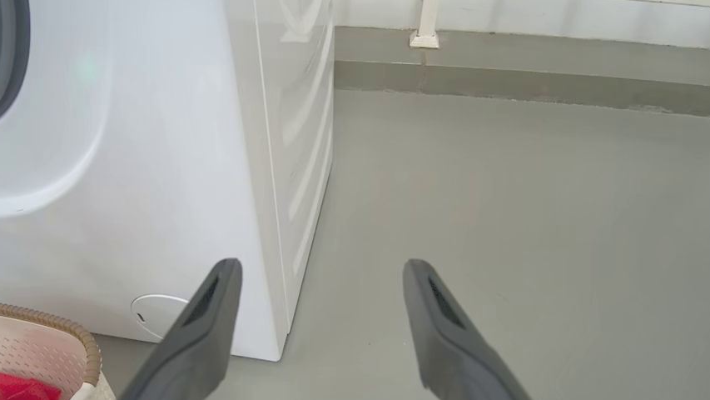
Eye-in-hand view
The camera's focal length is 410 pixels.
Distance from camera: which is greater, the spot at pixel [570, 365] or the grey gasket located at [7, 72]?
The spot at pixel [570, 365].
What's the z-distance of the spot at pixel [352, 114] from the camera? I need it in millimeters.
About 916 mm.
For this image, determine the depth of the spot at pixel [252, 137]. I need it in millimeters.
About 266 mm.
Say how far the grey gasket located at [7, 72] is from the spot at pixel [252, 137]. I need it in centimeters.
About 17.8 cm.
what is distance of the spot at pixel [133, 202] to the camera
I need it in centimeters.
About 30.2 cm.
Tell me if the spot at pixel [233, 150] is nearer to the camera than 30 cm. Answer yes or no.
Yes.
